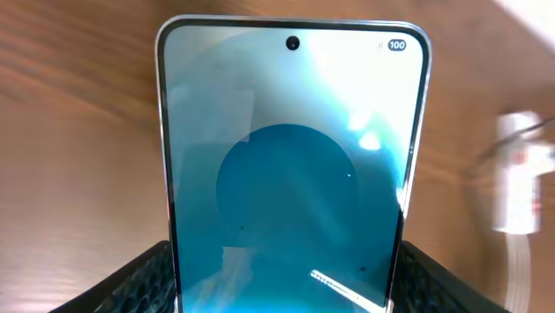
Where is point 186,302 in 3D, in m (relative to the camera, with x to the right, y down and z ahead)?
(-0.030, 0.047, 0.093)

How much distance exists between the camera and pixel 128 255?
219 mm

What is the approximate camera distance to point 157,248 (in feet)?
0.287

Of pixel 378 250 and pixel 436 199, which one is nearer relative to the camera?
pixel 378 250

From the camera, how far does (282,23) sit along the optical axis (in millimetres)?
72

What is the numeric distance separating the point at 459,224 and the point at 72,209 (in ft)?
1.563

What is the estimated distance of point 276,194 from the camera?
0.083 m

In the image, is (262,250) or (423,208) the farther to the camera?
(423,208)

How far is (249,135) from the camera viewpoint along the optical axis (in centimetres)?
7.8

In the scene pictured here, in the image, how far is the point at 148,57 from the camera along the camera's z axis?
0.759ft

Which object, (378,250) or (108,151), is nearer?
(378,250)

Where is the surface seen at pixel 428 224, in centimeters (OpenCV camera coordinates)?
(20.7, 9.3, 38.8)

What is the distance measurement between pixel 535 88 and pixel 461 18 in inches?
10.41

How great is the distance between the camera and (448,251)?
40.7 cm

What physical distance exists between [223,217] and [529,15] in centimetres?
75.3

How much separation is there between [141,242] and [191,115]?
18.6cm

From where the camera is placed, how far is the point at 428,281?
71 mm
